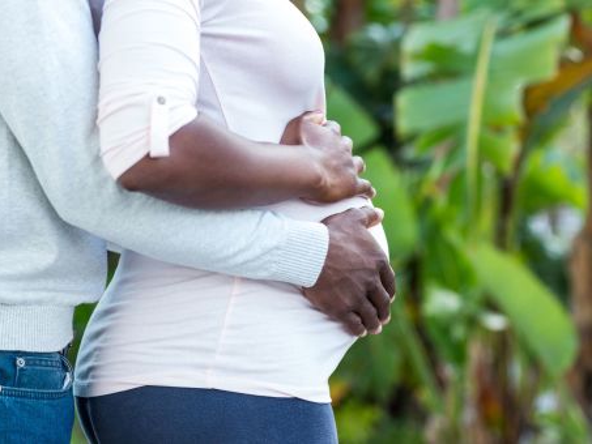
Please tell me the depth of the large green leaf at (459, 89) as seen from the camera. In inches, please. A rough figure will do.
Approximately 135 inches.
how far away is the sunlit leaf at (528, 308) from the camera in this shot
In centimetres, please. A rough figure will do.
Its depth is about 372 centimetres.
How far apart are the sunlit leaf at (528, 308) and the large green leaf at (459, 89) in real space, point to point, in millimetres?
Just about 596 millimetres.
